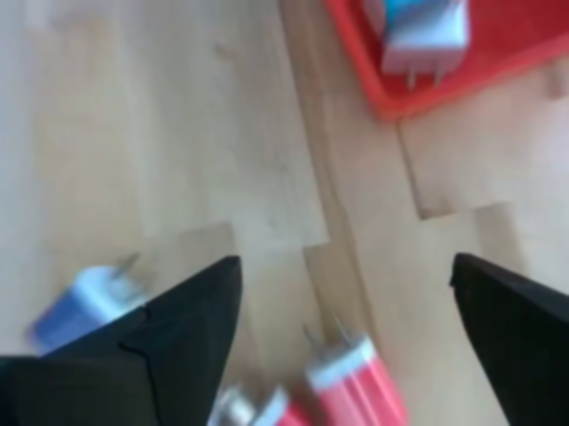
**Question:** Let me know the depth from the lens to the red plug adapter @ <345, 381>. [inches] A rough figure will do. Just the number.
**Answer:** 6

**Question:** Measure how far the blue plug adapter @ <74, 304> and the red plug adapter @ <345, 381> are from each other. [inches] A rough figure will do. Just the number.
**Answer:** 4

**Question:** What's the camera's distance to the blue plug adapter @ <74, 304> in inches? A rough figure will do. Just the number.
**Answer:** 6

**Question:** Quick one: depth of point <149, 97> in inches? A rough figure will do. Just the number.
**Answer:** 8

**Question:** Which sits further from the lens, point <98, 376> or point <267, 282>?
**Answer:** point <267, 282>

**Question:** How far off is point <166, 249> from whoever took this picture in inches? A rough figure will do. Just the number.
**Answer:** 8

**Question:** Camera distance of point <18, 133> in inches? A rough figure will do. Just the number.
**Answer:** 8

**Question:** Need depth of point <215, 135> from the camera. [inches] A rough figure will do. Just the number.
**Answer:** 8

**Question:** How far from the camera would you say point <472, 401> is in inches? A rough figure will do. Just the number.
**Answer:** 7

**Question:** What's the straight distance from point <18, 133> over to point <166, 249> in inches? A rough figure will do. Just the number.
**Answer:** 4

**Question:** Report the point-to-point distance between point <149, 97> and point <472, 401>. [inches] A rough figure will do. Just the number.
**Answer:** 9

